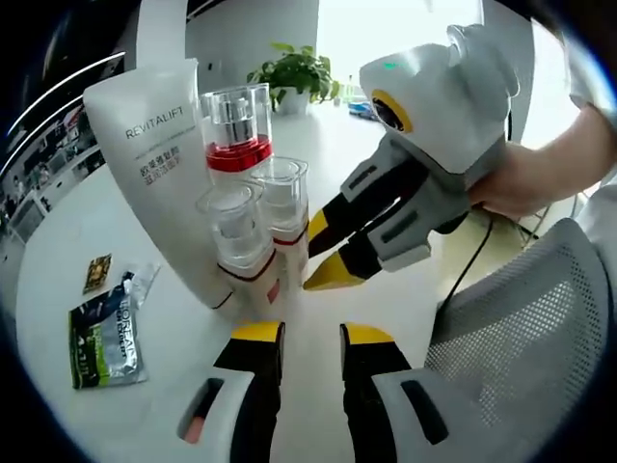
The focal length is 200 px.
Input: What's the straight distance from the tall white Revitalift tube near [159, 163] over to the red collar near [239, 154]? Reply in plain English.
Output: ~4.9 centimetres
Input: How far does the red collar near [239, 154] lie from the point of view of this shot? Reply in plain English.
Output: 10.6 centimetres or so.
Input: Distance of the tall white Revitalift tube near [159, 163] from the lens? Reply in plain English.
Output: That's 6.7 centimetres.
Input: Please report the distance between the lens and the point at [383, 71]. Reply in plain English.
Output: Approximately 6.9 centimetres.
